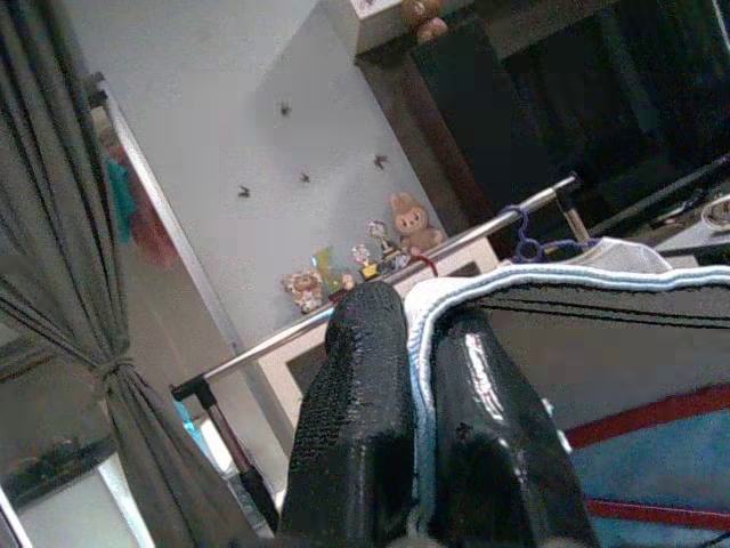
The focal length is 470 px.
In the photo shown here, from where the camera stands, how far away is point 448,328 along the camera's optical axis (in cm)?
7.3

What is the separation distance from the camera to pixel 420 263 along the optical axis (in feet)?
2.65

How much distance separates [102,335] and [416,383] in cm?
138.3

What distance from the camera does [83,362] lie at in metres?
1.24

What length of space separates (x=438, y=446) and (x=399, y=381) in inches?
0.40

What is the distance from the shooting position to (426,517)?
0.06m

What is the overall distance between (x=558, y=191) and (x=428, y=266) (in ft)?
0.90

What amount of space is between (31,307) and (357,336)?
1.47 meters

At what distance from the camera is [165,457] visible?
49.66 inches

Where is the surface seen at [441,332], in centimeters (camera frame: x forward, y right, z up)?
(7.3, 1.2, -0.9)

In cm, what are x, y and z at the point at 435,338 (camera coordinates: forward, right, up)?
(7.3, 1.1, -1.0)

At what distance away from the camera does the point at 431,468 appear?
6.5cm

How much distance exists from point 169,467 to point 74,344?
420 mm

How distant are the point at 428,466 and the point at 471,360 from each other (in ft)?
0.05

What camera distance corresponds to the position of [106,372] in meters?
1.24

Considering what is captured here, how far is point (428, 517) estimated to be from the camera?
6.4 centimetres

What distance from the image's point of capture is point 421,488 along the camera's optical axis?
6.5cm

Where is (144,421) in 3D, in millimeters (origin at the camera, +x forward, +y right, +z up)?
(1259, -609, -398)
